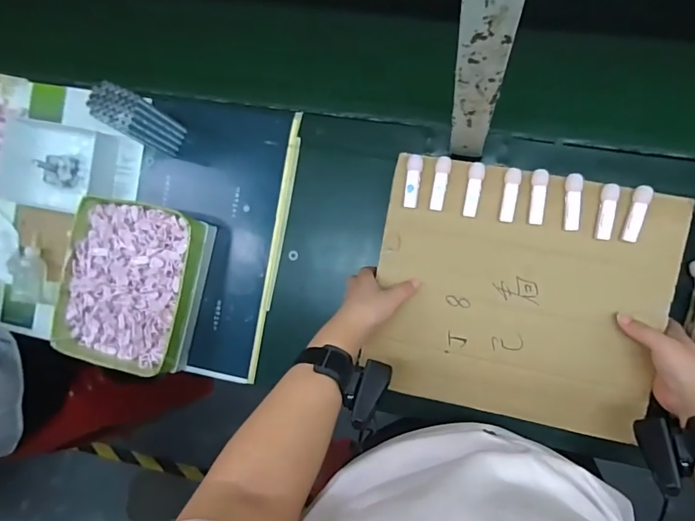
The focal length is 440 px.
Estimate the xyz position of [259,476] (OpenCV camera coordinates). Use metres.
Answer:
(-0.071, 0.176, 0.354)

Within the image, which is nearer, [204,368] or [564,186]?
[564,186]

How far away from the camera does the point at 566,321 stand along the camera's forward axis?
520 millimetres

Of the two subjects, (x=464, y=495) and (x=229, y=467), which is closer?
(x=464, y=495)

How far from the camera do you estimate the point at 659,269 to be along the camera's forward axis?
0.500 metres

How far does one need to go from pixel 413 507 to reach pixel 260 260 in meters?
0.481

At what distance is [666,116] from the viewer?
0.751 m

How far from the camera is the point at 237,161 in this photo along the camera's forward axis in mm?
692

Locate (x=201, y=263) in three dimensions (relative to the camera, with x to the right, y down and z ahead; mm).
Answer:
(-211, 5, 663)

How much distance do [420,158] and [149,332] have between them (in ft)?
1.476

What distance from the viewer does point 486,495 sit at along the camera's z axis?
27.9 centimetres

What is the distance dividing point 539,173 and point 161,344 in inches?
22.17

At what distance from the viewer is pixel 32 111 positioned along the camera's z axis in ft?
2.376

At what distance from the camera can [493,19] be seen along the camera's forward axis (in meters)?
0.311

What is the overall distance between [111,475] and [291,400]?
136.5cm

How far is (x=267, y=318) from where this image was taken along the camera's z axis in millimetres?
668

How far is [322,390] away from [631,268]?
384 mm

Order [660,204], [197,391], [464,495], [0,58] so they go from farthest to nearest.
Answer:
[197,391]
[0,58]
[660,204]
[464,495]

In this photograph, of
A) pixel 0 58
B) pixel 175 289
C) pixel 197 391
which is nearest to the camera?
pixel 175 289

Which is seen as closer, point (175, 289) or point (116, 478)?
point (175, 289)

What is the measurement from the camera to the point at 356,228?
664 millimetres

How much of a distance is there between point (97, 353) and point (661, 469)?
729 mm

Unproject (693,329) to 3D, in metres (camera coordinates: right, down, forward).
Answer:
(0.436, 0.088, 0.531)
